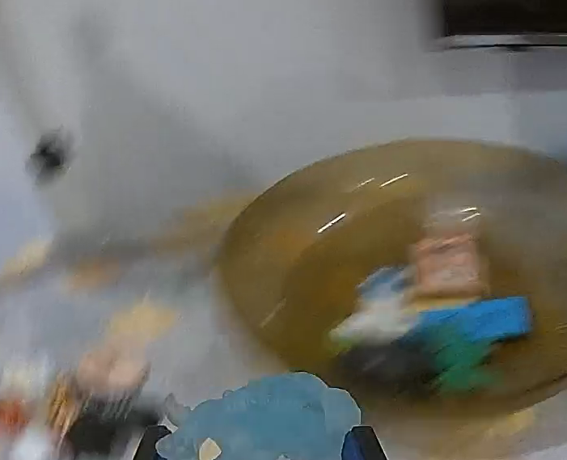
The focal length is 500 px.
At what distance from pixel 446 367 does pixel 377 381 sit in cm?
4.3

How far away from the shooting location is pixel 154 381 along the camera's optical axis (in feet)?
1.066

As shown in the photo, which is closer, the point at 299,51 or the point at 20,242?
the point at 299,51

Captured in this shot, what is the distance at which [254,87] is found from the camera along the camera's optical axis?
18.04 inches

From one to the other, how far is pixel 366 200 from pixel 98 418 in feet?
0.831

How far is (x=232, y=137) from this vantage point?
483mm

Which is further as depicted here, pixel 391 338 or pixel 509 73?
pixel 509 73

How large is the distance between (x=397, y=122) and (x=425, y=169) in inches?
4.05

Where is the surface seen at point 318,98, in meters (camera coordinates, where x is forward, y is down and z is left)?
(0.461, -0.125, -0.033)

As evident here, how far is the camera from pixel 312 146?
0.487 metres

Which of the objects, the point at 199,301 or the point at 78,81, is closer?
the point at 199,301

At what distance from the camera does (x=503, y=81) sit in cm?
43.9

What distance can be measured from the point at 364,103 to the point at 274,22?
113 millimetres

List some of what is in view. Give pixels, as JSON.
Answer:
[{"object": "golden ribbed bowl", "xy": [556, 379]}]

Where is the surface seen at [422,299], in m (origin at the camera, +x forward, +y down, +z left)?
(0.325, 0.045, -0.094)

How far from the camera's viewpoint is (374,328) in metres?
0.263

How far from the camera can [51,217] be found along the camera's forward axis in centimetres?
43.7

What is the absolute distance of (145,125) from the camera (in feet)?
1.569
